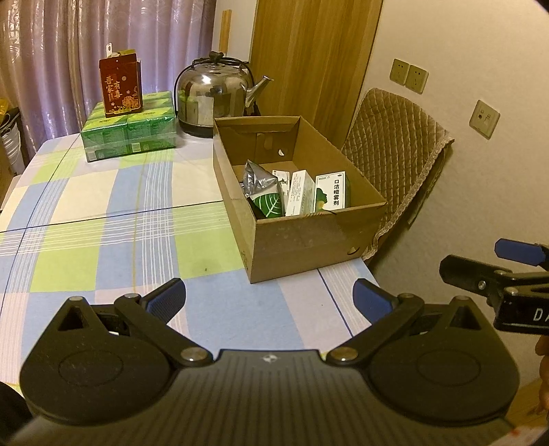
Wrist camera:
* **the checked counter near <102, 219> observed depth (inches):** 16.9
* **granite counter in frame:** no
